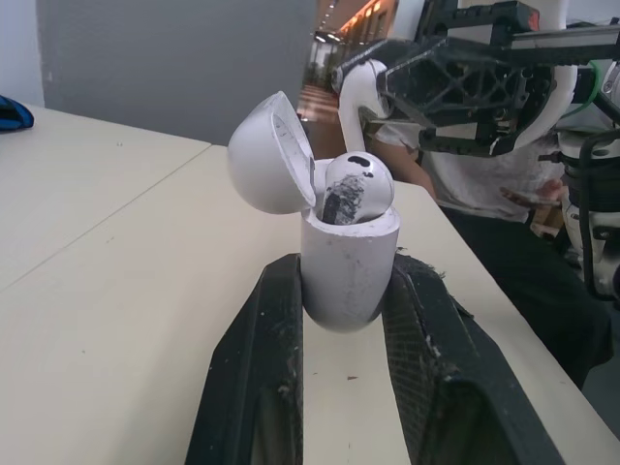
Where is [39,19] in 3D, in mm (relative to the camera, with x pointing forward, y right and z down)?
(712, -504, -396)

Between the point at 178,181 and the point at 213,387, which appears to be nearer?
the point at 213,387

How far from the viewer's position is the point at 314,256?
0.259 ft

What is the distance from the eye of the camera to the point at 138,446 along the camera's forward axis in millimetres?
176

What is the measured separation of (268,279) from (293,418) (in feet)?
0.089

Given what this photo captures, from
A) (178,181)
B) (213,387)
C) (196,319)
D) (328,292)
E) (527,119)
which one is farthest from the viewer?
(178,181)

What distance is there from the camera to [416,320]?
6.7 centimetres

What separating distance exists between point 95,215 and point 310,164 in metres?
0.353

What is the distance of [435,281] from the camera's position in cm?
7.6

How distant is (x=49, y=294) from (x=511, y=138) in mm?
291

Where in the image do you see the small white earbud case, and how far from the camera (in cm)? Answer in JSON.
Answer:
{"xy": [347, 262], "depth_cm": 7.5}

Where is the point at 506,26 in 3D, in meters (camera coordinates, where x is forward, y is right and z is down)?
(0.142, 0.074, -0.077)

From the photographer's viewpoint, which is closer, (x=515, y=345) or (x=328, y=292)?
(x=328, y=292)

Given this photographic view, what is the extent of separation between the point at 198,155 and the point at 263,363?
1.991 ft

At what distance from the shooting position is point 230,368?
6.2cm

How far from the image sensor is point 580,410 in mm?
255

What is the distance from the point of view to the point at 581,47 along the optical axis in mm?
134

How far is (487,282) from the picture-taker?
39.0 cm
